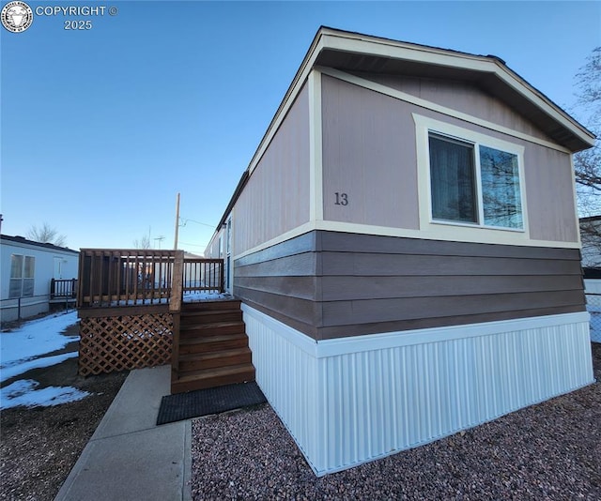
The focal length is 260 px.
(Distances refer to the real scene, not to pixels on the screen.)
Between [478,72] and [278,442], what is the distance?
16.0ft

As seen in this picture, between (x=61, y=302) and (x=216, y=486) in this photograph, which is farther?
(x=61, y=302)

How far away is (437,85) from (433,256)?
2129 millimetres

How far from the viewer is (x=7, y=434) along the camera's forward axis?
2756 millimetres

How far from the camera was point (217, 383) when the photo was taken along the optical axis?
3.81 metres

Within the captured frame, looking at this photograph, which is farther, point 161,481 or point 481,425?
point 481,425

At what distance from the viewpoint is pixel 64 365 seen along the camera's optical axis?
4887mm

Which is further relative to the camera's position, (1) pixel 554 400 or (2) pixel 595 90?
(2) pixel 595 90

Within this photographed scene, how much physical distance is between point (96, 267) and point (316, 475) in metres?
4.90

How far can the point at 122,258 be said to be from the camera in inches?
199

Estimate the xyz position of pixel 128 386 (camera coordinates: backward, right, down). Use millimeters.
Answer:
(-3912, -2633, 2074)

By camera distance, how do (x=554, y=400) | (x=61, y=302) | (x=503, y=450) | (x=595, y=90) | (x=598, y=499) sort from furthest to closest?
1. (x=61, y=302)
2. (x=595, y=90)
3. (x=554, y=400)
4. (x=503, y=450)
5. (x=598, y=499)

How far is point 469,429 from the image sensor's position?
2848 mm

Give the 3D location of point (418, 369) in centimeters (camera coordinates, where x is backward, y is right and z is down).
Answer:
(-265, 122, 123)

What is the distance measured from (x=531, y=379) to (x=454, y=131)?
11.3ft

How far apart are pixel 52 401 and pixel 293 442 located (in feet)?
11.4

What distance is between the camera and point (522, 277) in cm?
349

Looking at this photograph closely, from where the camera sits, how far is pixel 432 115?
3057 millimetres

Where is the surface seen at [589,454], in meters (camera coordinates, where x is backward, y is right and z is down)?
(-2.43, 2.75, 1.94)

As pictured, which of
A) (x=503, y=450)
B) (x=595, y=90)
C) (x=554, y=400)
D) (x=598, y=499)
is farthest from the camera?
(x=595, y=90)

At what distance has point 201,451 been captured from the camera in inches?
96.0

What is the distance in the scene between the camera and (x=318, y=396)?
2.15 metres

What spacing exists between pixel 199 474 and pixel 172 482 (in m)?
0.20
